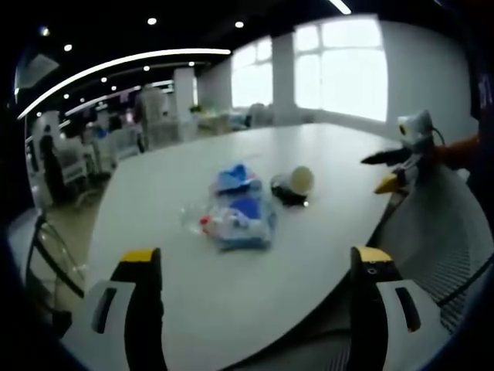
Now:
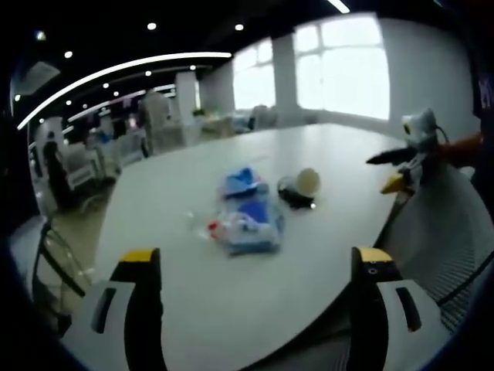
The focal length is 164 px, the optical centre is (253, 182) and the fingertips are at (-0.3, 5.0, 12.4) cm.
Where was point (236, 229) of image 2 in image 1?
[227, 225]
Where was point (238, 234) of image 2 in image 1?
[230, 230]
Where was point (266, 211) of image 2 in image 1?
[259, 208]
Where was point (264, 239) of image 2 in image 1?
[255, 235]
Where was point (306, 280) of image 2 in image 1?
[298, 278]
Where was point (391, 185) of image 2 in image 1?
[385, 185]
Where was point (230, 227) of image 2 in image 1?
[221, 223]
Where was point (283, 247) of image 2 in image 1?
[274, 244]
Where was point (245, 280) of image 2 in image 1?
[236, 276]
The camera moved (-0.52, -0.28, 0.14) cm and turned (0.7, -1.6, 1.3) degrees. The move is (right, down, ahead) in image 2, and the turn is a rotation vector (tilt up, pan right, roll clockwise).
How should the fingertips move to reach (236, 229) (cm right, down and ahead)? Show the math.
In image 1: (227, 225)
Lens distortion: small
With the camera's turn undone = (227, 225) rotated by (-0.7, 1.6, -1.3) degrees = (233, 228)
Shift in x = 233 - 236 = -3 px, too small to triangulate
Estimated depth ≈ 29.1 cm
Right of the camera ≈ -3.2 cm
Down from the camera ≈ 8.7 cm
Offset = (right, down, depth) - fingertips = (-3.2, 8.7, 29.1) - (-0.3, 5.0, 12.4) = (-2.9, 3.7, 16.7) cm
Between the fingers? no
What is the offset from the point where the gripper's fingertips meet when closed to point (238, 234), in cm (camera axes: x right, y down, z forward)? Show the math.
In image 1: (230, 230)
Lens distortion: small
With the camera's turn undone = (230, 230) rotated by (-0.7, 1.6, -1.3) degrees = (236, 232)
Shift in x = 236 - 238 = -2 px, too small to triangulate
Estimated depth ≈ 28.8 cm
Right of the camera ≈ -2.7 cm
Down from the camera ≈ 9.5 cm
Offset = (right, down, depth) - fingertips = (-2.7, 9.5, 28.8) - (-0.3, 5.0, 12.4) = (-2.4, 4.5, 16.4) cm
Between the fingers? no
